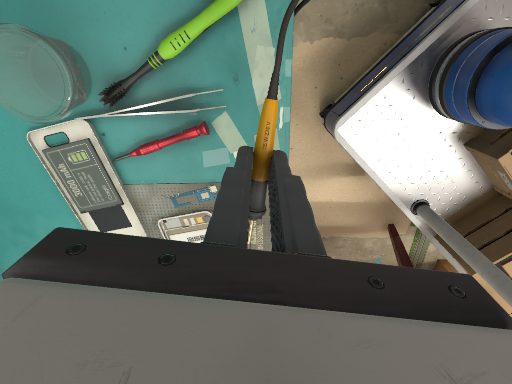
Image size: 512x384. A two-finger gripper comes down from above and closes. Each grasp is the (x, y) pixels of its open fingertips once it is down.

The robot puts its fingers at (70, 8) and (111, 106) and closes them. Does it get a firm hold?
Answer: No

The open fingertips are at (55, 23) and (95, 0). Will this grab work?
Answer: No

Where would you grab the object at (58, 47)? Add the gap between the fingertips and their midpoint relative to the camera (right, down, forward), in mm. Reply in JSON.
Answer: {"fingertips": [[47, 16], [95, 111]], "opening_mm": 78, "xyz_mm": [-162, -111, 234]}

